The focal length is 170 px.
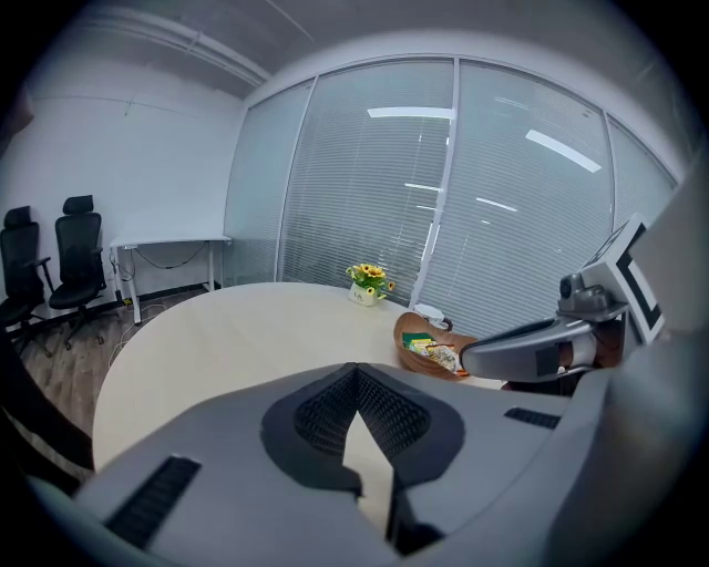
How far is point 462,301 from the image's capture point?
2.572ft

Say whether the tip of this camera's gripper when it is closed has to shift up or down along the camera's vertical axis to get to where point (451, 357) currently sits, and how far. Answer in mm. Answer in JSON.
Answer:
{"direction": "down", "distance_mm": 111}

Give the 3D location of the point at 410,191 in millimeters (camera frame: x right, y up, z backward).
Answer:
(307, 501, -813)

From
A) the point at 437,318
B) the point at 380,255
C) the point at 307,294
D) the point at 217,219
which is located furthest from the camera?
the point at 217,219

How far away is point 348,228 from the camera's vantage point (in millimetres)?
1002

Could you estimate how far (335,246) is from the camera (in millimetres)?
1062

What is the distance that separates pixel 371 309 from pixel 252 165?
1750 mm

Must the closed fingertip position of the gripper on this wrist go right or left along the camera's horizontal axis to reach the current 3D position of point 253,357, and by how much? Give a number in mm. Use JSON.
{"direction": "left", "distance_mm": 223}

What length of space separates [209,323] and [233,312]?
0.083 m

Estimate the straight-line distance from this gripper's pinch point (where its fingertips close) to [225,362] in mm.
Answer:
328

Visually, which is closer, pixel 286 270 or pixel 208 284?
pixel 286 270

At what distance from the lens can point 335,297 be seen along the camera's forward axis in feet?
2.396

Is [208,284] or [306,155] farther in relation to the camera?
[208,284]

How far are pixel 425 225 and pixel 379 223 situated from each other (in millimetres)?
258

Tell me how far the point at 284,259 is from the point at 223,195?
49.67 inches

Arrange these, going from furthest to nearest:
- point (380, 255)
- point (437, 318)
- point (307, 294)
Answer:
point (380, 255) → point (307, 294) → point (437, 318)

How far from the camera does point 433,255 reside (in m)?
0.815

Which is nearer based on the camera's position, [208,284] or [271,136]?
[271,136]

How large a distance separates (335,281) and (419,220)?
639 mm

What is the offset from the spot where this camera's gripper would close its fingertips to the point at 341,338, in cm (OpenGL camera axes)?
(-4.1, -10.1, -34.1)

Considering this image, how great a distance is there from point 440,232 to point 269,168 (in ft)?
4.708

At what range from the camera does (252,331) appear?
385 mm

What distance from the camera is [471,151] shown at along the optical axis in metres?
0.623

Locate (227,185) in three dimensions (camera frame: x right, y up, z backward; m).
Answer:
(-1.451, 1.128, -1.489)

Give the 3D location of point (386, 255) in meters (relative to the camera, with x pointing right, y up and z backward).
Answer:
(0.185, 0.160, -0.936)

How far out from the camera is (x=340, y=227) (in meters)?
1.023

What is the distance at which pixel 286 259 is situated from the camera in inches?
49.85
